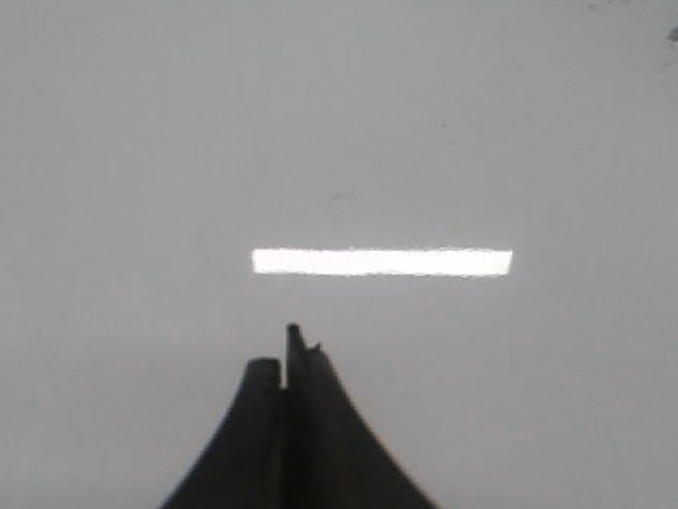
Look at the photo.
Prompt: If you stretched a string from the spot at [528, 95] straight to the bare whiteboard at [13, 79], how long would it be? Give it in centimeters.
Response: approx. 22.7 centimeters

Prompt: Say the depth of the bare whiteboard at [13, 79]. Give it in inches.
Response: approx. 13.1 inches

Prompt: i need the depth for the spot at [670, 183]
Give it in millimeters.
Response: approx. 337 millimeters

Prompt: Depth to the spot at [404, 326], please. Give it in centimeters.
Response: approx. 32.9 centimeters

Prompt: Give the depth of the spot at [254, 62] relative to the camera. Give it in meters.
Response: approx. 0.337 meters

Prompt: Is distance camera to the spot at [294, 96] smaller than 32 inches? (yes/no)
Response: yes

